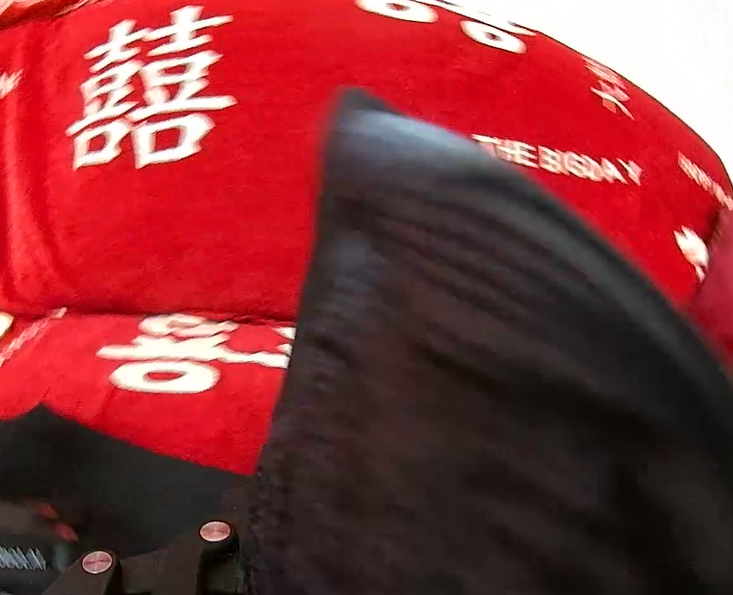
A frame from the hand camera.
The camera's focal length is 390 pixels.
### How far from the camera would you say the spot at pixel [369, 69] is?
44.7 cm.

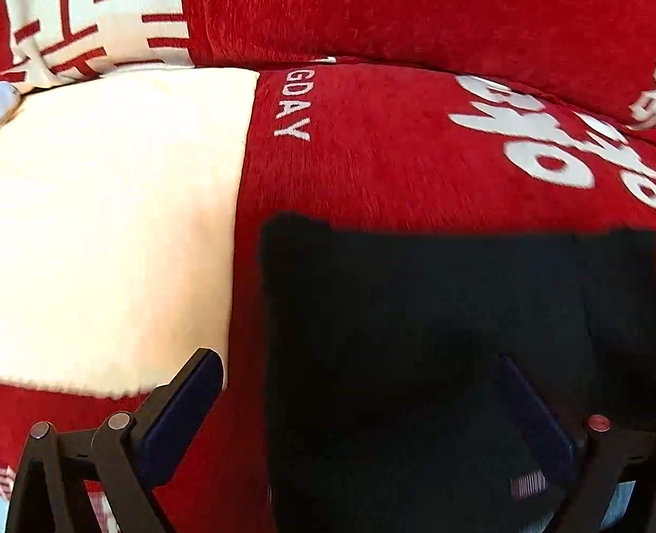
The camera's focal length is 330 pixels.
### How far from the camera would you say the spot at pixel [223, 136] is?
26.8 cm.

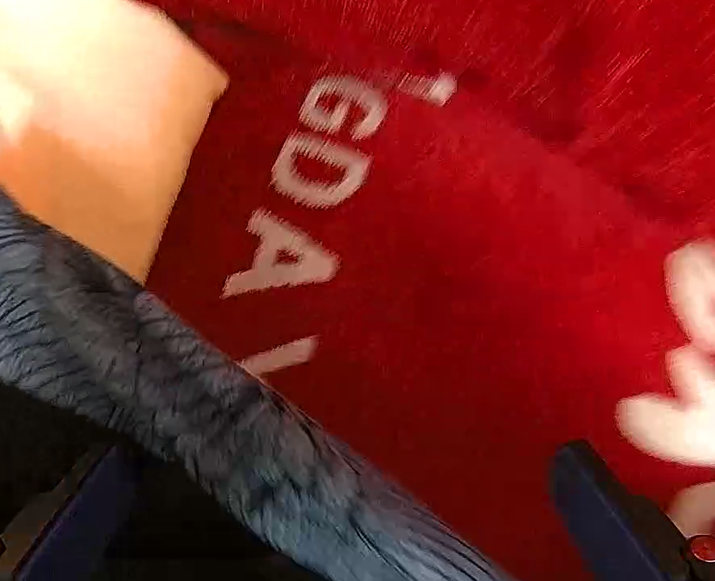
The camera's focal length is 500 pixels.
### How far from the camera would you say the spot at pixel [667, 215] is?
19.9 cm.

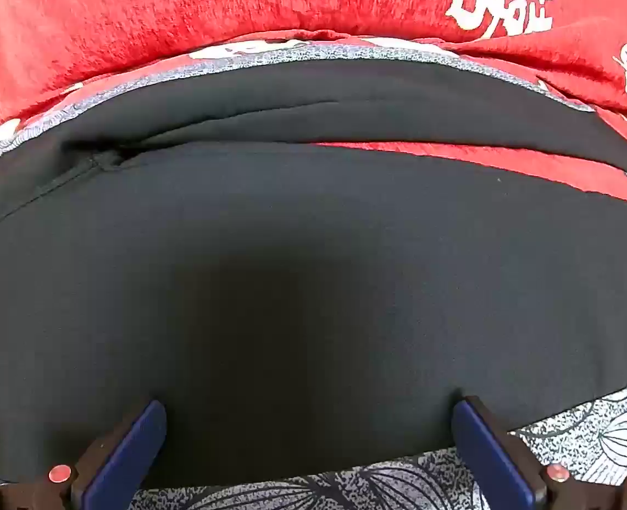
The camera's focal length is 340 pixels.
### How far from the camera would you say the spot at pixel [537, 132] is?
22.5 cm.

